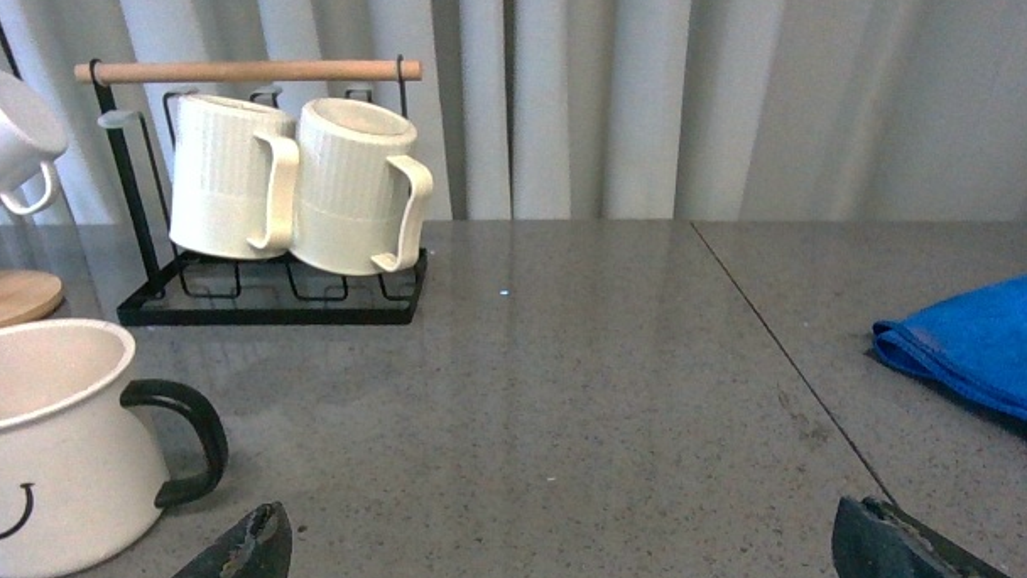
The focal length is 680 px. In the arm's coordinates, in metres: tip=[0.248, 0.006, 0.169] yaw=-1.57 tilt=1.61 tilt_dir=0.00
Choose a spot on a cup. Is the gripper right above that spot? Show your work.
Cup: at (59, 479)
Where the gripper would land: below the image
Offset right in the image ≈ -0.184 m
Offset up in the image ≈ 0.138 m
Image right, in the arm's axes = (cos(yaw), sin(yaw)) = (cos(-1.57), sin(-1.57)) = (0.001, -1.000)
Image up, in the arm's axes = (-sin(yaw), cos(yaw)) = (1.000, 0.001)
Move = offset right × image right + offset up × image up = -0.184 × (0.001, -1.000) + 0.138 × (1.000, 0.001) = (0.138, 0.184) m
New position = tip + move = (0.248, 0.006) + (0.138, 0.184) = (0.386, 0.190) m
Distance to move = √(0.138² + 0.184²) = 0.230 m
Lined up (within 0.02 m)? 0.230 ≥ 0.02, so no
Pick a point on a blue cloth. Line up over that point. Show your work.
Blue cloth: at (965, 343)
Where the gripper would land: below the image
Offset right in the image ≈ 0.292 m
Offset up in the image ≈ 0.306 m
Image right, in the arm's axes = (cos(yaw), sin(yaw)) = (cos(-1.57), sin(-1.57)) = (0.001, -1.000)
Image up, in the arm's axes = (-sin(yaw), cos(yaw)) = (1.000, 0.001)
Move = offset right × image right + offset up × image up = 0.292 × (0.001, -1.000) + 0.306 × (1.000, 0.001) = (0.306, -0.292) m
New position = tip + move = (0.248, 0.006) + (0.306, -0.292) = (0.554, -0.286) m
Distance to move = √(0.306² + (-0.292)²) = 0.423 m
Lined up to begin with (within 0.02 m)? 0.423 ≥ 0.02, so no
